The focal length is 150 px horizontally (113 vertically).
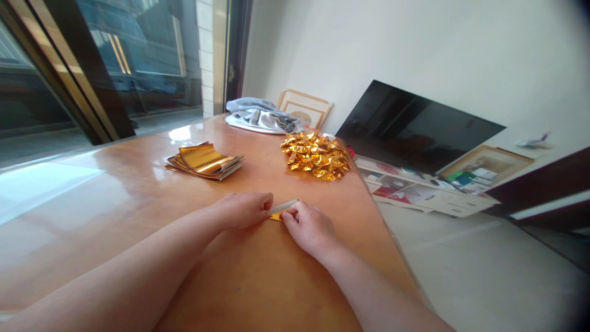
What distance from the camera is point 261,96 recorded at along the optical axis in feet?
4.601

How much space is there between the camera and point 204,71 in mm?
1078

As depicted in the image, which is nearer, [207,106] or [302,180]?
[302,180]

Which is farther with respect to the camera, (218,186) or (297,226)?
(218,186)

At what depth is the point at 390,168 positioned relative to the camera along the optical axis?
1587 millimetres

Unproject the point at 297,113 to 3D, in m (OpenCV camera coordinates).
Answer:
(0.012, -0.753, 1.458)

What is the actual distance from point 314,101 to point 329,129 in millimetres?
365

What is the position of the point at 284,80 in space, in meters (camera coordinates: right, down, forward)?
(-0.105, -1.066, 1.314)

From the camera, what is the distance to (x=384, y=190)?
189.6 cm

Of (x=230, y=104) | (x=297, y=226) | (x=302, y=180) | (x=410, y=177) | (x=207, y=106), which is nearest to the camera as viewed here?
(x=297, y=226)

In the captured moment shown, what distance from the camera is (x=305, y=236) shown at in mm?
257

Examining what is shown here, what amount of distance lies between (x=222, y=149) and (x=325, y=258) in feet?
5.030

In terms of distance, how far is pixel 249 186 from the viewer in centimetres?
38.7

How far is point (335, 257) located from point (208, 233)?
19.1cm

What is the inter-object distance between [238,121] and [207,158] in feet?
1.481

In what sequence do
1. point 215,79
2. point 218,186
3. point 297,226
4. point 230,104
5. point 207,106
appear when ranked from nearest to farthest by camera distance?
point 297,226 < point 218,186 < point 230,104 < point 215,79 < point 207,106

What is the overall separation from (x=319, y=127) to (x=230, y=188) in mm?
1363

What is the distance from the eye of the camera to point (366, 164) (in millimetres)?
1514

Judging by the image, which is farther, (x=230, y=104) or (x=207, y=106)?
(x=207, y=106)

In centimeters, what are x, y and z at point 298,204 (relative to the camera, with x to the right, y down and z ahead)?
(0.4, 9.6, 31.2)

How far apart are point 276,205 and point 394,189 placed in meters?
2.077

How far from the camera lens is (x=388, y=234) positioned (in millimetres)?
385

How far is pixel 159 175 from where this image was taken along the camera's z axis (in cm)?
35.3
